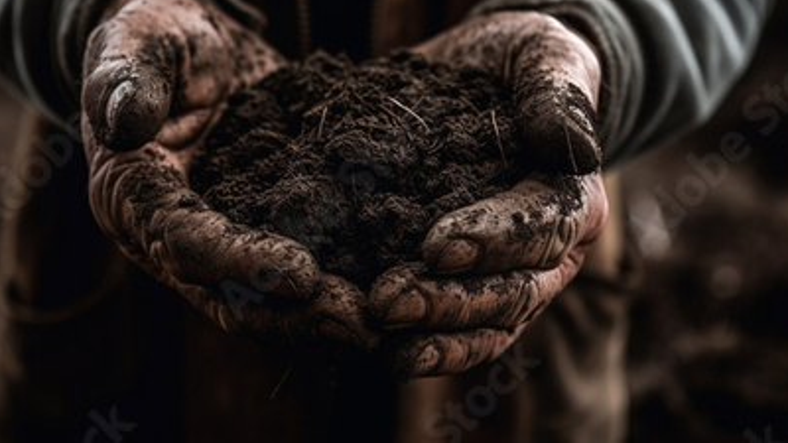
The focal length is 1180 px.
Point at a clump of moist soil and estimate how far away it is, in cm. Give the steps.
Position in the image: (361, 156)
Endpoints: (192, 176), (515, 136)
Apparent size = √((515 − 192)² + (176 − 136)²) = 325 px
Real size ≈ 12.0 cm
Distance = focal length × real size ÷ apparent size = 1180 × 12.0 ÷ 325 = 43.6 cm
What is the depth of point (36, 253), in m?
0.573
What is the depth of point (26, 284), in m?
0.577
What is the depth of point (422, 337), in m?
0.384
